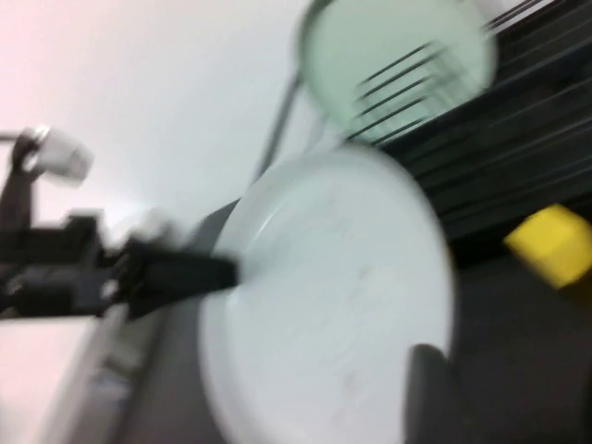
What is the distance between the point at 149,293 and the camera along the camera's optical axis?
0.348 m

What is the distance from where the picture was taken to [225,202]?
93.6 centimetres

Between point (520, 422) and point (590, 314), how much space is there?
0.289 feet

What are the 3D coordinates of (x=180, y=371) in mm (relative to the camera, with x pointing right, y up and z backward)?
(-137, -166, -680)

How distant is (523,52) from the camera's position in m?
0.593

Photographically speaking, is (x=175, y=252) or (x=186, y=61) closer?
(x=175, y=252)

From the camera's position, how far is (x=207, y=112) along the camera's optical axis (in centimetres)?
79.5

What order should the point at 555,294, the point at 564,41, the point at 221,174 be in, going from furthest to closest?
the point at 221,174, the point at 564,41, the point at 555,294

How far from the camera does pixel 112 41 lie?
733 mm

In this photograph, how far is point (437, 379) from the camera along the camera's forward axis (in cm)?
9.8

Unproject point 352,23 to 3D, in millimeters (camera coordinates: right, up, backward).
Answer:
(57, 202, -542)

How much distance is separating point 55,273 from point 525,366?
0.302 m

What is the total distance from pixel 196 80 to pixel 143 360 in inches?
15.12

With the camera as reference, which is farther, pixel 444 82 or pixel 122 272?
pixel 444 82

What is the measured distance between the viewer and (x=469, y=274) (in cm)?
45.9

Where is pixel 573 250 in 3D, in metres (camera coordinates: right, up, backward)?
(0.195, -0.011, -0.395)

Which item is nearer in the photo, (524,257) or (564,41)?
(524,257)

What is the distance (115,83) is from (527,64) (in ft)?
1.742

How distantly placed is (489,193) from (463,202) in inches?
1.00

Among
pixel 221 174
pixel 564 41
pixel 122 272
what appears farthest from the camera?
pixel 221 174

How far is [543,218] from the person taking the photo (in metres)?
0.413

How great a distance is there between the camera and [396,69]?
1.871ft

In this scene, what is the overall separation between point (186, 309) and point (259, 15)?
0.388 meters
